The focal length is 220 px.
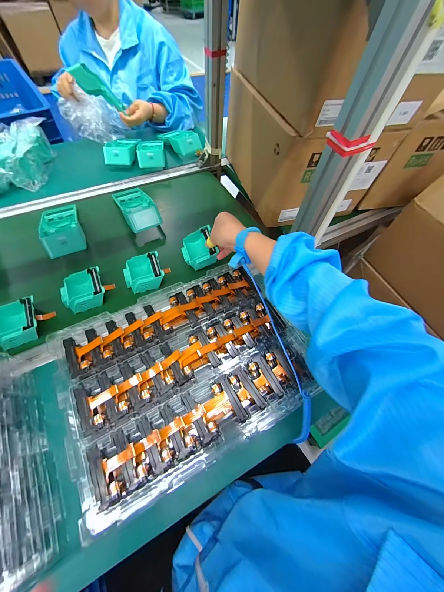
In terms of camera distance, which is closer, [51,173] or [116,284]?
[116,284]

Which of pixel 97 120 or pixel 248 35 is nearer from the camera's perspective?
pixel 248 35

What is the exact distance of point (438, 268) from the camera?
0.761 meters

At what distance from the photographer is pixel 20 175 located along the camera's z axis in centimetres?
62.5

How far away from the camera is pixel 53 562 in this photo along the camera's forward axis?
10.32 inches

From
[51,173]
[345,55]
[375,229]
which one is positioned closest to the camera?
[345,55]

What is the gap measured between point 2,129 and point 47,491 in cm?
93.9

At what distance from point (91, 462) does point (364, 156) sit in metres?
0.605

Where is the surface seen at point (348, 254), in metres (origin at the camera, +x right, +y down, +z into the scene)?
(0.619, -0.203, 1.091)

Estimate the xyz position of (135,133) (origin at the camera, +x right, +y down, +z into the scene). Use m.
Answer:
(-0.356, -0.674, 0.926)

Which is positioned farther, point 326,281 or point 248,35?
point 248,35

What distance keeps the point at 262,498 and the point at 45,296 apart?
573 millimetres

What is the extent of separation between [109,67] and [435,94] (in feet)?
3.380

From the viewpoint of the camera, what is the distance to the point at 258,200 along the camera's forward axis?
2.168 feet

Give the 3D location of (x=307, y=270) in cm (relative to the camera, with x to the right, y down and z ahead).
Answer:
(10.9, -3.2, 28.5)

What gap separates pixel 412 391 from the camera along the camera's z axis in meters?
0.190

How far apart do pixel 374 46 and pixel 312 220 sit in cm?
24.0

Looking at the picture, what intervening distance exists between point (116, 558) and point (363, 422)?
37.6cm

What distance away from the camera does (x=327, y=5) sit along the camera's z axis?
33.3 centimetres

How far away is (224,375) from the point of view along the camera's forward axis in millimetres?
345

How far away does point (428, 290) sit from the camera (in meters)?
0.891

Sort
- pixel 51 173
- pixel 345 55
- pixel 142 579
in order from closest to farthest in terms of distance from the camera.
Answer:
pixel 345 55 < pixel 142 579 < pixel 51 173

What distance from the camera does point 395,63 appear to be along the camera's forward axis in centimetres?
26.1
